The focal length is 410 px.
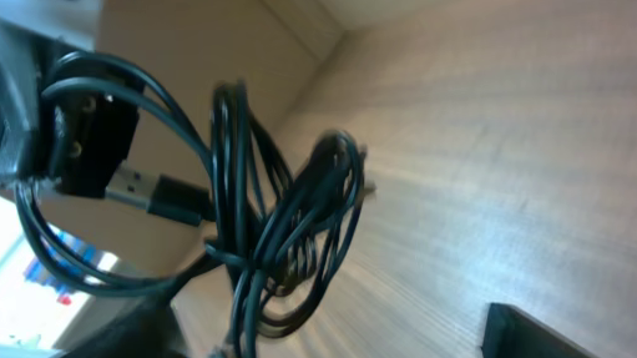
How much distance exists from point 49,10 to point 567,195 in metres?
0.415

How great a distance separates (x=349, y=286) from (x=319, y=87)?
57.9cm

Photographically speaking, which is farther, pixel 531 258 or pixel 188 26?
pixel 188 26

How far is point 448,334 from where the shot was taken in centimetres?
38.4

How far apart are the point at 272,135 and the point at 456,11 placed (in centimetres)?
51.0

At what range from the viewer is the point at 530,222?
387 millimetres

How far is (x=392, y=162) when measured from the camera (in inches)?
23.71

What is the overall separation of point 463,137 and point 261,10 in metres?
0.639

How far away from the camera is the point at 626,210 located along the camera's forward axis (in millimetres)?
329

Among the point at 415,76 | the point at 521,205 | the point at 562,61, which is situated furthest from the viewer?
the point at 415,76

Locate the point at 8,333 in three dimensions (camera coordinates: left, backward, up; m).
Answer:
(1.464, -1.950, -0.730)

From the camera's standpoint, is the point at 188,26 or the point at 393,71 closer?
the point at 393,71

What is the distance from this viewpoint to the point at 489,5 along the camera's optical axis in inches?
25.79

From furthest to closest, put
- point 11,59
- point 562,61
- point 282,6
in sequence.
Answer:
point 282,6 → point 562,61 → point 11,59

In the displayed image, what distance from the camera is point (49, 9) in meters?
0.172

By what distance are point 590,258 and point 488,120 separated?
227 millimetres

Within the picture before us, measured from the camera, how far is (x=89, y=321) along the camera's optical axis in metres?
2.001

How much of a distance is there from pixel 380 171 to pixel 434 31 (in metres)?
0.315

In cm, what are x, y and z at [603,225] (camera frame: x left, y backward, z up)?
(-24.5, -33.6, -4.0)

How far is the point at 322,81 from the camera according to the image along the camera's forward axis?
98.8cm

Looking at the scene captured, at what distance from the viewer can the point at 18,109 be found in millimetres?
124

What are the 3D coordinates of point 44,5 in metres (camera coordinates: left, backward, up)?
(0.115, -0.171, 0.073)

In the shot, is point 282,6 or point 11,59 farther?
point 282,6
